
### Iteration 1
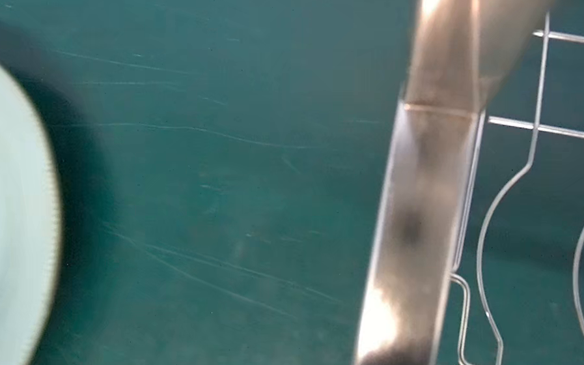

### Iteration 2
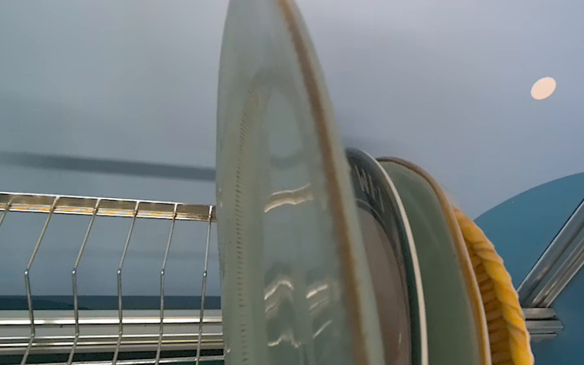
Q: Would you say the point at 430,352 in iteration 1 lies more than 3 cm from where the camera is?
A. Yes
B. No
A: A
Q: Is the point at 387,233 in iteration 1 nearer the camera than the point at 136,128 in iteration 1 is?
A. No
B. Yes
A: B

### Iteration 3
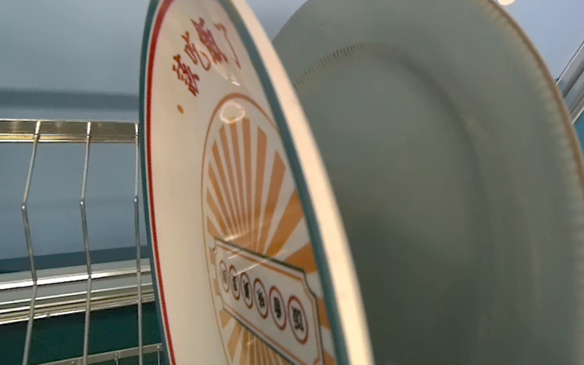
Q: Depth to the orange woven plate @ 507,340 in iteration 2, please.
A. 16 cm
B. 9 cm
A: A
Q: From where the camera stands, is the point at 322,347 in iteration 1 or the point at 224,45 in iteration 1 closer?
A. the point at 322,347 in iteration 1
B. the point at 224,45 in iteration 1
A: A
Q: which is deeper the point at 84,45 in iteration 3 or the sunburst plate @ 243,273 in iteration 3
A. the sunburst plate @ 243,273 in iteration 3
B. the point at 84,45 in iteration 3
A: B
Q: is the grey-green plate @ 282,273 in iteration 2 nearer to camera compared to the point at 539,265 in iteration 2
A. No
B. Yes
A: B
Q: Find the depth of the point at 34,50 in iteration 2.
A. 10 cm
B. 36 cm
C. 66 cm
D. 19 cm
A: B
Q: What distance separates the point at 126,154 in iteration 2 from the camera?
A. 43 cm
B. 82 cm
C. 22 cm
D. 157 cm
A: A
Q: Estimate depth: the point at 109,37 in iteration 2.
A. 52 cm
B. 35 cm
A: B
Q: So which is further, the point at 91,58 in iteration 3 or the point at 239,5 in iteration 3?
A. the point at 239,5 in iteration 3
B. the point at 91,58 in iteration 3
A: B
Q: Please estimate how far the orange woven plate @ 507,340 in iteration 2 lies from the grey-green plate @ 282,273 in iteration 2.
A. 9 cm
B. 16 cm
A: A
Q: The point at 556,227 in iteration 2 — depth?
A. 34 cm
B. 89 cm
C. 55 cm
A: C
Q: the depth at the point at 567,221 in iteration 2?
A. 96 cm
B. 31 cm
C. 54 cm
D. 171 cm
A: C
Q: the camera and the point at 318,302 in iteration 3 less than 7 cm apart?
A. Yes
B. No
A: B
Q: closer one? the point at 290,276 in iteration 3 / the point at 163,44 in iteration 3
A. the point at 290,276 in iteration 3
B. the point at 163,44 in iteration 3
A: A
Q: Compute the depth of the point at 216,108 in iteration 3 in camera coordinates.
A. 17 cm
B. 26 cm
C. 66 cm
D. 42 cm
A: A
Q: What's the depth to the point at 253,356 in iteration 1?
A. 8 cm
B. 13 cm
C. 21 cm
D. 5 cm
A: C
